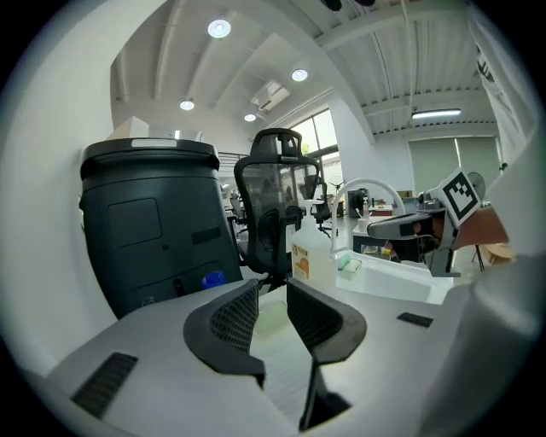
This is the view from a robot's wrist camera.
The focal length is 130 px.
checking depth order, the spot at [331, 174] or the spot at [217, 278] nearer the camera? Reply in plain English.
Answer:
The nearer one is the spot at [217, 278].
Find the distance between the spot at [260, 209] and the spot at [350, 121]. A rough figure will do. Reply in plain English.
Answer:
Somewhere around 5.5 m.
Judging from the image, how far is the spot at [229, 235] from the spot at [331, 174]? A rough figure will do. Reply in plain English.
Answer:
Roughly 5.7 m.
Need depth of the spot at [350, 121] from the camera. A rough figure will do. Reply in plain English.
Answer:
Looks like 3.7 m.
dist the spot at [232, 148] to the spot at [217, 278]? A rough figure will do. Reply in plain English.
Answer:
It's about 7.0 m.
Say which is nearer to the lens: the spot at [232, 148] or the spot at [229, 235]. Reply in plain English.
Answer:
The closer one is the spot at [229, 235].
